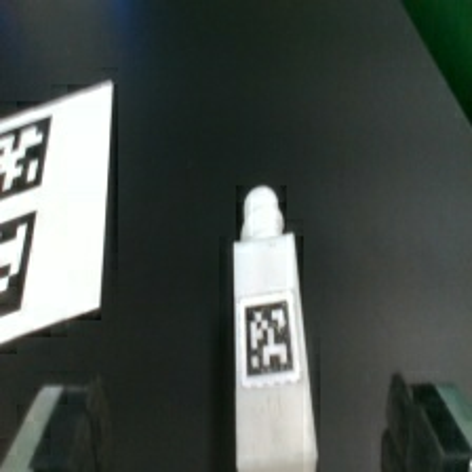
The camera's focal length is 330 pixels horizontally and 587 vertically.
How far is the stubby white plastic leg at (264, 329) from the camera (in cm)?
14.2
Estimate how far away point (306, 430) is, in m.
0.127
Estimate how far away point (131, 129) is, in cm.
26.0
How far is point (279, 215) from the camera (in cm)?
18.1
